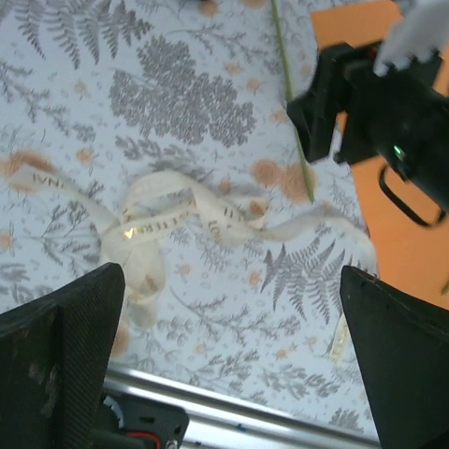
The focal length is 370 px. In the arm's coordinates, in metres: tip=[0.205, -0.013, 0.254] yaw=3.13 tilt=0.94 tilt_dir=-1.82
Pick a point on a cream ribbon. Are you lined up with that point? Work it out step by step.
Cream ribbon: pixel (132, 236)
Spot straight below the gripper: (161, 249)
Error right in the image ≈ -0.030 m
Error up in the image ≈ 0.014 m
Image right, in the arm's axes = (cos(yaw), sin(yaw)) = (cos(3.13), sin(3.13)) = (-1.000, 0.012)
Image up, in the arm's axes = (-sin(yaw), cos(yaw)) = (-0.012, -1.000)
Move = error right × image right + error up × image up = -0.030 × (-1.000, 0.012) + 0.014 × (-0.012, -1.000) = (0.030, -0.014) m
Goal = tip + move = (0.205, -0.013) + (0.030, -0.014) = (0.235, -0.027) m
Length of the move = √(0.030² + (-0.014)²) = 0.033 m
Lined up (within 0.02 m)? 0.033 ≥ 0.02, so no
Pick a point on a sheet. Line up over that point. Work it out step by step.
Sheet: pixel (111, 93)
Spot straight below the gripper: (161, 249)
Error right in the image ≈ -0.052 m
Error up in the image ≈ 0.157 m
Image right, in the arm's axes = (cos(yaw), sin(yaw)) = (cos(3.13), sin(3.13)) = (-1.000, 0.012)
Image up, in the arm's axes = (-sin(yaw), cos(yaw)) = (-0.012, -1.000)
Move = error right × image right + error up × image up = -0.052 × (-1.000, 0.012) + 0.157 × (-0.012, -1.000) = (0.050, -0.158) m
Goal = tip + move = (0.205, -0.013) + (0.050, -0.158) = (0.255, -0.171) m
Length of the move = √(0.050² + (-0.158)²) = 0.166 m
Lined up before the move (within 0.02 m)? 0.166 ≥ 0.02, so no
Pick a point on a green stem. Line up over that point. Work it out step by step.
Green stem: pixel (309, 184)
Spot straight below the gripper: (161, 249)
Error right in the image ≈ 0.170 m
Error up in the image ≈ 0.074 m
Image right, in the arm's axes = (cos(yaw), sin(yaw)) = (cos(3.13), sin(3.13)) = (-1.000, 0.012)
Image up, in the arm's axes = (-sin(yaw), cos(yaw)) = (-0.012, -1.000)
Move = error right × image right + error up × image up = 0.170 × (-1.000, 0.012) + 0.074 × (-0.012, -1.000) = (-0.171, -0.072) m
Goal = tip + move = (0.205, -0.013) + (-0.171, -0.072) = (0.034, -0.085) m
Length of the move = √((-0.171)² + (-0.072)²) = 0.186 m
Lined up before the move (within 0.02 m)? 0.186 ≥ 0.02, so no
